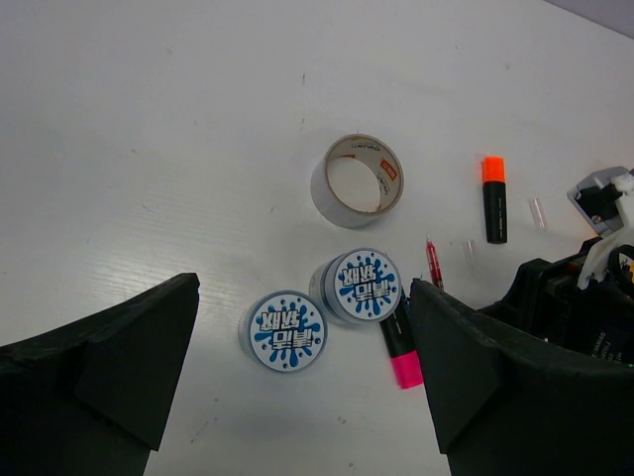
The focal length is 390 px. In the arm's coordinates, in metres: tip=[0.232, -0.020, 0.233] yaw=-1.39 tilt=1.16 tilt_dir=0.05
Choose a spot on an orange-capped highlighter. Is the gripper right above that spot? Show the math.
Orange-capped highlighter: pixel (493, 198)
Where the gripper would land: (248, 314)
Offset right in the image ≈ 0.284 m
Offset up in the image ≈ 0.145 m
Image right, in the arm's axes = (cos(yaw), sin(yaw)) = (cos(-1.39), sin(-1.39)) = (0.180, -0.984)
Image up, in the arm's axes = (-sin(yaw), cos(yaw)) = (0.984, 0.180)
Move = offset right × image right + offset up × image up = 0.284 × (0.180, -0.984) + 0.145 × (0.984, 0.180) = (0.194, -0.253) m
Target = tip + move = (0.232, -0.020) + (0.194, -0.253) = (0.426, -0.273) m
Distance to move = √(0.194² + (-0.253)²) = 0.319 m
Lined up (within 0.02 m)? 0.319 ≥ 0.02, so no
